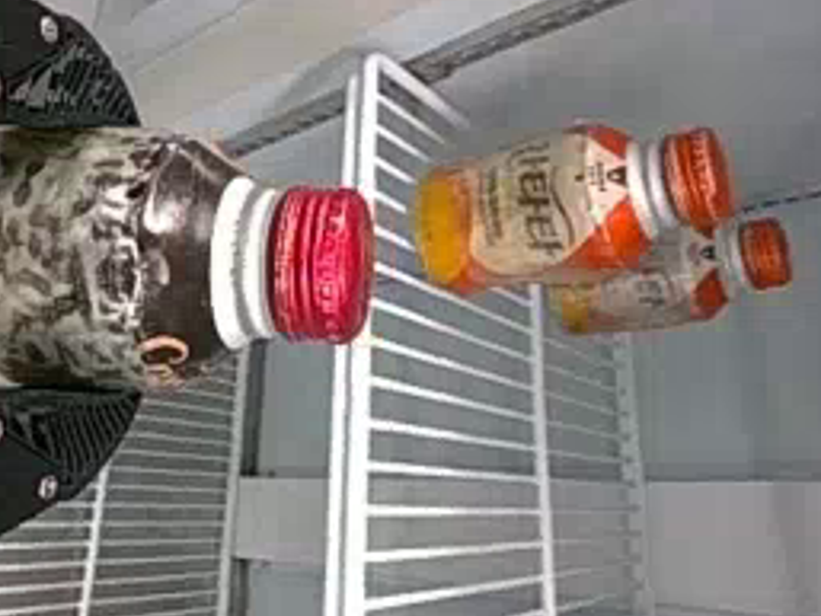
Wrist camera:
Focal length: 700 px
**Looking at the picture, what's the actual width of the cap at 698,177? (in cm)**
Around 2.1 centimeters, I'd say.

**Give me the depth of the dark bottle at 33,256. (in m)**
0.150 meters.

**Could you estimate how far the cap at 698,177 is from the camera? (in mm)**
266 millimeters, roughly.

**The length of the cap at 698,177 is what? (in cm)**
Estimated 3.9 centimeters.

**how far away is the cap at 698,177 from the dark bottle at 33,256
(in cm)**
Approximately 23.3 centimeters.

